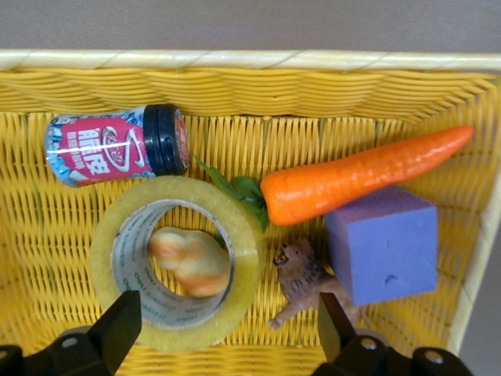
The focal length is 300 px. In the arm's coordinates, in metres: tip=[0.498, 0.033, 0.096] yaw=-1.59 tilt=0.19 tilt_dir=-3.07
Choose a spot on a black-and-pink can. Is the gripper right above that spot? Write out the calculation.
Black-and-pink can: at (113, 144)
Spot straight below the gripper: (233, 275)
Error right in the picture ≈ -0.071 m
Error up in the picture ≈ 0.079 m
Picture right, in the arm's axes = (cos(yaw), sin(yaw)) = (cos(-1.59), sin(-1.59)) = (-0.019, -1.000)
Picture up, in the arm's axes = (-sin(yaw), cos(yaw)) = (1.000, -0.019)
Move = error right * picture right + error up * picture up = -0.071 * (-0.019, -1.000) + 0.079 * (1.000, -0.019) = (0.080, 0.069) m
New position = tip + move = (0.498, 0.033) + (0.080, 0.069) = (0.578, 0.102) m
Length of the move = sqrt(0.080^2 + 0.069^2) = 0.106 m
Lined up (within 0.02 m)? 0.106 >= 0.02, so no
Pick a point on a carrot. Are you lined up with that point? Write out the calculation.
Carrot: at (352, 176)
Spot straight below the gripper: (233, 275)
Error right in the picture ≈ 0.081 m
Error up in the picture ≈ 0.053 m
Picture right, in the arm's axes = (cos(yaw), sin(yaw)) = (cos(-1.59), sin(-1.59)) = (-0.019, -1.000)
Picture up, in the arm's axes = (-sin(yaw), cos(yaw)) = (1.000, -0.019)
Move = error right * picture right + error up * picture up = 0.081 * (-0.019, -1.000) + 0.053 * (1.000, -0.019) = (0.051, -0.082) m
New position = tip + move = (0.498, 0.033) + (0.051, -0.082) = (0.549, -0.049) m
Length of the move = sqrt(0.051^2 + (-0.082)^2) = 0.097 m
Lined up (within 0.02 m)? 0.097 >= 0.02, so no
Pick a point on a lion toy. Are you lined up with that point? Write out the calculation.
Lion toy: at (301, 277)
Spot straight below the gripper: (233, 275)
Error right in the picture ≈ 0.052 m
Error up in the picture ≈ -0.031 m
Picture right, in the arm's axes = (cos(yaw), sin(yaw)) = (cos(-1.59), sin(-1.59)) = (-0.019, -1.000)
Picture up, in the arm's axes = (-sin(yaw), cos(yaw)) = (1.000, -0.019)
Move = error right * picture right + error up * picture up = 0.052 * (-0.019, -1.000) + (-0.031) * (1.000, -0.019) = (-0.032, -0.051) m
New position = tip + move = (0.498, 0.033) + (-0.032, -0.051) = (0.466, -0.018) m
Length of the move = sqrt((-0.032)^2 + (-0.051)^2) = 0.060 m
Lined up (within 0.02 m)? 0.060 >= 0.02, so no
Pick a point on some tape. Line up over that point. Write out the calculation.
Tape: at (189, 333)
Spot straight below the gripper: (233, 275)
Error right in the picture ≈ -0.029 m
Error up in the picture ≈ -0.038 m
Picture right, in the arm's axes = (cos(yaw), sin(yaw)) = (cos(-1.59), sin(-1.59)) = (-0.019, -1.000)
Picture up, in the arm's axes = (-sin(yaw), cos(yaw)) = (1.000, -0.019)
Move = error right * picture right + error up * picture up = -0.029 * (-0.019, -1.000) + (-0.038) * (1.000, -0.019) = (-0.037, 0.030) m
New position = tip + move = (0.498, 0.033) + (-0.037, 0.030) = (0.461, 0.063) m
Length of the move = sqrt((-0.037)^2 + 0.030^2) = 0.048 m
Lined up to begin with (within 0.02 m)? 0.048 >= 0.02, so no
